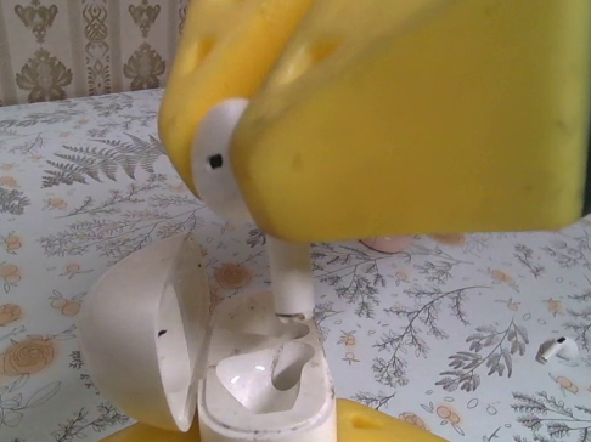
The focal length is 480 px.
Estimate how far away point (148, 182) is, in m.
0.454
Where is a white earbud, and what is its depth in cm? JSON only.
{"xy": [217, 190], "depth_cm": 5.9}
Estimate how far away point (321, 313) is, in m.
0.336
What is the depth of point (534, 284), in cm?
40.3
